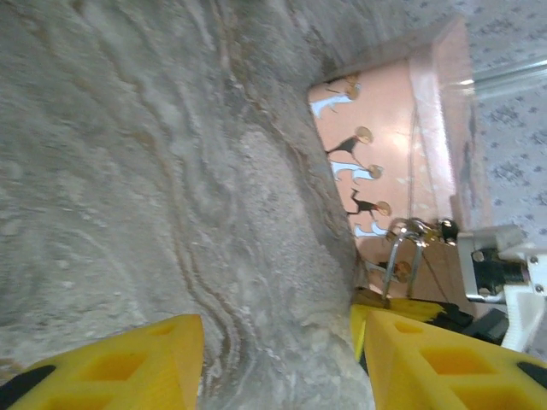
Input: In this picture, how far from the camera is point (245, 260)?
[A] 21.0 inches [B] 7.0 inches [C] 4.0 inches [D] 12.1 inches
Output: B
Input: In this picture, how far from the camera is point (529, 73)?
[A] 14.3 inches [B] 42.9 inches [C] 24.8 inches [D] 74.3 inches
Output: C
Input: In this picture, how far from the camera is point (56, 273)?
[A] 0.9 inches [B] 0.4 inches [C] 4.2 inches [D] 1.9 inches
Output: C
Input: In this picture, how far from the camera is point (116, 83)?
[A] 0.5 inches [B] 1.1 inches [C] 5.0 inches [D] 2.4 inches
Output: C
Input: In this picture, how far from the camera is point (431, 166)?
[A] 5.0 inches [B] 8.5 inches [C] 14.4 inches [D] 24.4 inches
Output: B
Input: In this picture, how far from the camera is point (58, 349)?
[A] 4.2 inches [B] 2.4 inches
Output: A
